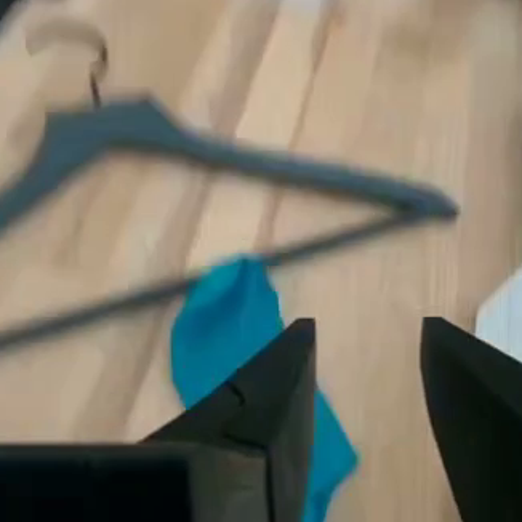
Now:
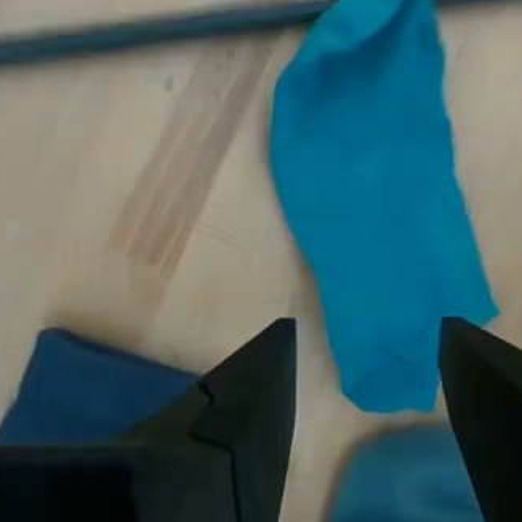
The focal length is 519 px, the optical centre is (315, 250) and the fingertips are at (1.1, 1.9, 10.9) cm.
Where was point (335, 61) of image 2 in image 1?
[206, 310]
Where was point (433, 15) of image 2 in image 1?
[263, 273]
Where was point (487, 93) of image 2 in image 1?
[316, 310]
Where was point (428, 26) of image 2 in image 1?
[262, 280]
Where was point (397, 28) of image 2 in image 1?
[242, 284]
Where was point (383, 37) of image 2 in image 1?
[234, 291]
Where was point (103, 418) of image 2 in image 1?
out of view
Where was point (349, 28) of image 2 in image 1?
[212, 289]
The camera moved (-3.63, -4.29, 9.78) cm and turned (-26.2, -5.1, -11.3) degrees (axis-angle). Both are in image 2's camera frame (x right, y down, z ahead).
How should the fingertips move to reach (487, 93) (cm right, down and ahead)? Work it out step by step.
Same point in image 1: (316, 310)
Lens distortion: small
Corrected for the turn = (316, 310) rotated by (26.2, 5.1, 11.3) degrees = (376, 70)
Disparity in x = 376 − 487 = -111 px
Pixels from centre = 376 − 315 = 61 px
Depth = (focal length × move right − pixels from centre × move ahead) / disparity = (519 × (-3.63) − 61 × 9.78) / (-111) = (-1883.97 − 596.58) / (-111) = -2480.55 / (-111) = 22.3 cm
Right of the camera = (x − centre x) × depth / focal length = (487 − 315) × 22.3 / 519 = 7.4 cm
Down from the camera = (y − centre y) × depth / focal length = (93 − 250) × 22.3 / 519 = -6.7 cm
Offset = (right, down, depth) − fingertips = (7.4, -6.7, 22.3) − (1.1, 1.9, 10.9) = (6.3, -8.6, 11.4) cm
Between the fingers? no
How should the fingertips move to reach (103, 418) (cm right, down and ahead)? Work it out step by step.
Same point in image 1: out of view, so can't triangulate
Depth by eye ≈ 18.3 cm
Right of the camera = (x − centre x) × depth / focal length = (103 − 315) × 18.3 / 519 = -7.5 cm
Down from the camera = (y − centre y) × depth / focal length = (418 − 250) × 18.3 / 519 = 5.9 cm
Offset = (right, down, depth) − fingertips = (-7.5, 5.9, 18.3) − (1.1, 1.9, 10.9) = (-8.6, 4.0, 7.4) cm
Between the fingers? no
